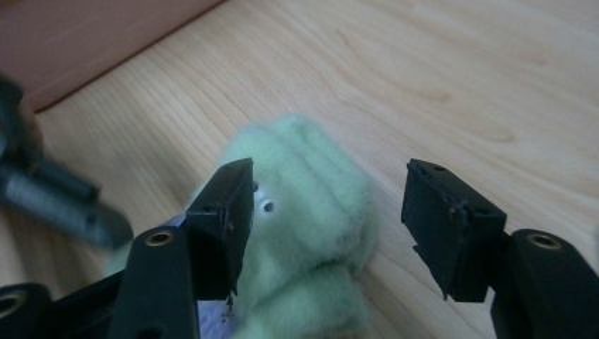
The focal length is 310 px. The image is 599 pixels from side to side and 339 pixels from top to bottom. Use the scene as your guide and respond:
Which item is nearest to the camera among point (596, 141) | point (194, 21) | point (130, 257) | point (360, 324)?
point (130, 257)

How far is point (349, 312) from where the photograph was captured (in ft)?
0.320

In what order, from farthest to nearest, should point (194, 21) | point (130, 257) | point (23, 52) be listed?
point (194, 21) → point (23, 52) → point (130, 257)

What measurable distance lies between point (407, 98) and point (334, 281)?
0.135 meters

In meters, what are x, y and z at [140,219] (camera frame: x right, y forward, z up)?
(-0.089, 0.173, -0.029)

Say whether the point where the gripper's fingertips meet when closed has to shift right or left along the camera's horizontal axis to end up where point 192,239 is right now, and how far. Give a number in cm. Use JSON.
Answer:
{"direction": "left", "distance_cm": 3.5}

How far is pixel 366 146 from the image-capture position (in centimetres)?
17.8

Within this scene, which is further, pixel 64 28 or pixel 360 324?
pixel 64 28

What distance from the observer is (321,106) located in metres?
0.197

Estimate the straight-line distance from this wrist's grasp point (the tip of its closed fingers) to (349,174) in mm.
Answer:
17

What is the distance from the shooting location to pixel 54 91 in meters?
0.222

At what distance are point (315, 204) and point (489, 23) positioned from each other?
0.205m

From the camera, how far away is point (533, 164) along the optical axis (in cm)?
16.0

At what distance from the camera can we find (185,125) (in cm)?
20.3

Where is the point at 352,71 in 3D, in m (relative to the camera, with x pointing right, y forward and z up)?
(0.036, 0.209, 0.067)

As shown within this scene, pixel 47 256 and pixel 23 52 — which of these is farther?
pixel 23 52

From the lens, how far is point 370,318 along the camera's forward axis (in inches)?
5.31

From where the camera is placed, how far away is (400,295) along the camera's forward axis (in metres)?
0.138

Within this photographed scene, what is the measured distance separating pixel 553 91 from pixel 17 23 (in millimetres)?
323

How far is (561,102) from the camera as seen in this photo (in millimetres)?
177

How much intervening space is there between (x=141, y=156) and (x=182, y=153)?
28 mm

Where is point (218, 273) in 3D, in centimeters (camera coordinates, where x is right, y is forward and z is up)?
(-2.0, 7.8, -2.7)

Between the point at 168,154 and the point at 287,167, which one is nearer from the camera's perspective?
the point at 287,167

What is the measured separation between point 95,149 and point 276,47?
0.473ft

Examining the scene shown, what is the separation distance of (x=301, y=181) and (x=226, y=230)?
40 millimetres

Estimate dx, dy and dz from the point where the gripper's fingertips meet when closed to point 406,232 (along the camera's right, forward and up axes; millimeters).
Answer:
(44, 39, -25)

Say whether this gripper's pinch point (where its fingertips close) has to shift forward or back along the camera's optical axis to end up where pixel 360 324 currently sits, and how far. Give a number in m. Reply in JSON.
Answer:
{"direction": "forward", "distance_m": 0.021}
